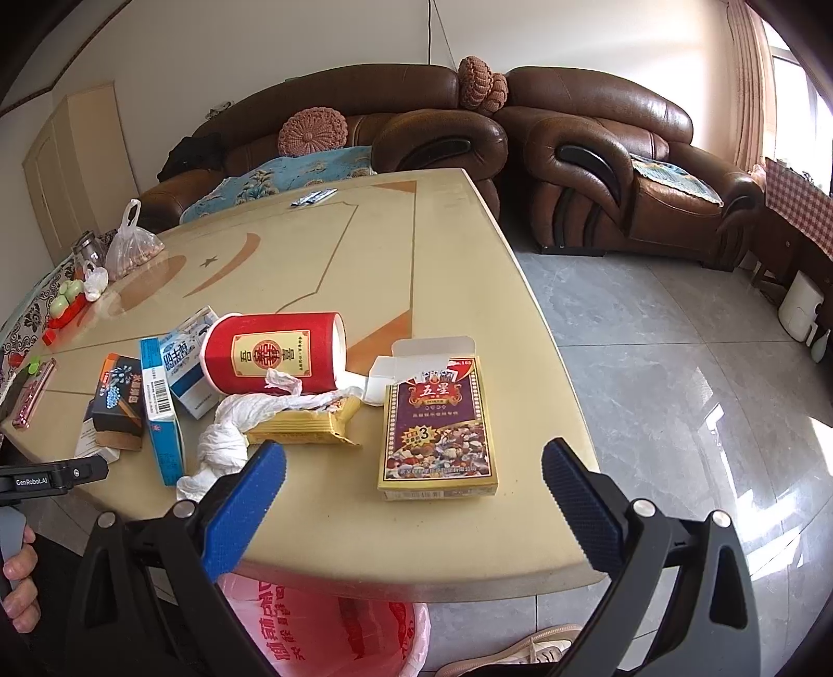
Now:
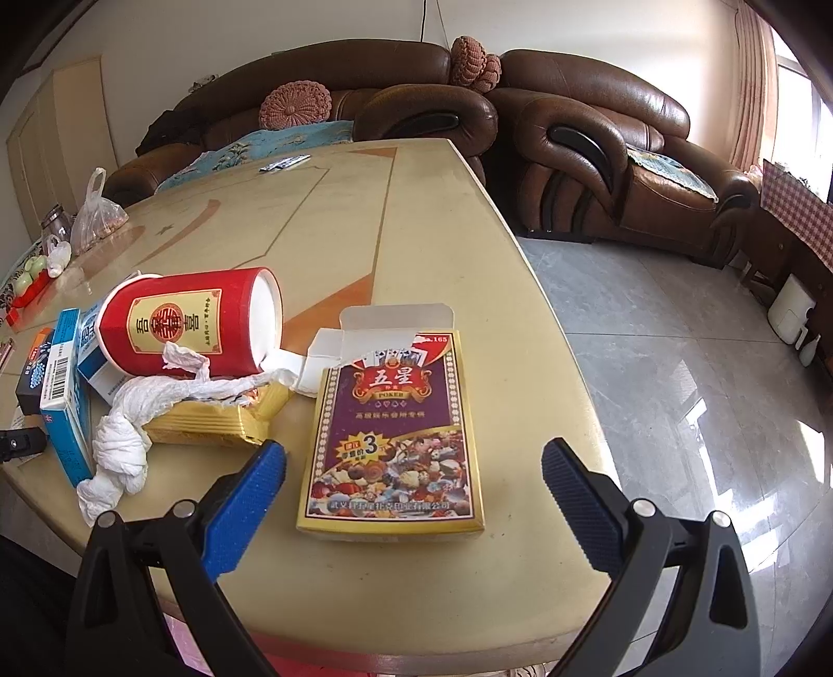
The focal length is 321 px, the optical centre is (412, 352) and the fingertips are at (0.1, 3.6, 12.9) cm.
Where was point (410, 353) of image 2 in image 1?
[446, 373]
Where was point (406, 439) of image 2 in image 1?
[446, 429]
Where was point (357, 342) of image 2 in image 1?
[405, 365]
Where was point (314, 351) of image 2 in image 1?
[374, 373]
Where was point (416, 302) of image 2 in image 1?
[447, 335]
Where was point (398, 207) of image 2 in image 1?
[425, 246]
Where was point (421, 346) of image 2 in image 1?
[453, 368]
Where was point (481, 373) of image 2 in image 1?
[497, 385]
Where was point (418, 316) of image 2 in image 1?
[449, 346]
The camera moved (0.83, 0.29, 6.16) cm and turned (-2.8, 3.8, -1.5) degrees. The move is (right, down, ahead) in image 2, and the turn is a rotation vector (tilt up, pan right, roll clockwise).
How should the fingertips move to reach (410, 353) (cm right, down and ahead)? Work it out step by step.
Same point in image 1: (446, 373)
Lens distortion: small
Corrected for the turn = (446, 373) rotated by (2.8, -3.8, 1.5) degrees = (424, 358)
Disparity in x = 424 - 410 = 14 px
Pixels from centre = 424 - 412 = 12 px
Depth = (focal length * move right - pixels from centre * move ahead) / disparity = (321 * 0.83 - 12 * 6.16) / 14 = (266.43 - 73.92) / 14 = 192.51 / 14 = 13.8 cm
Right of the camera = (x - centre x) * depth / focal length = (410 - 412) * 13.8 / 321 = -0.1 cm
Down from the camera = (y - centre y) * depth / focal length = (353 - 352) * 13.8 / 321 = 0.0 cm
From the fingertips = (right, down, depth) - fingertips = (-0.1, 0.0, 13.8) - (0.1, 3.6, 12.9) = (-0.2, -3.6, 0.9) cm
Between the fingers? no
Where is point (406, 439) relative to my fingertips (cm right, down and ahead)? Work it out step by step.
Same point in image 1: (446, 429)
Lens distortion: small
Corrected for the turn = (446, 429) rotated by (2.8, -3.8, 1.5) degrees = (423, 413)
Disparity in y = 413 - 439 = -26 px
Pixels from centre = 413 - 352 = 61 px
Depth = (focal length * move down - pixels from centre * move ahead) / disparity = (321 * 0.29 - 61 * 6.16) / (-26) = (93.09 - 375.76) / (-26) = -282.67 / (-26) = 10.9 cm
Right of the camera = (x - centre x) * depth / focal length = (406 - 412) * 10.9 / 321 = -0.2 cm
Down from the camera = (y - centre y) * depth / focal length = (439 - 352) * 10.9 / 321 = 3.0 cm
From the fingertips = (right, down, depth) - fingertips = (-0.2, 3.0, 10.9) - (0.1, 3.6, 12.9) = (-0.3, -0.6, -2.0) cm
Between the fingers? maybe
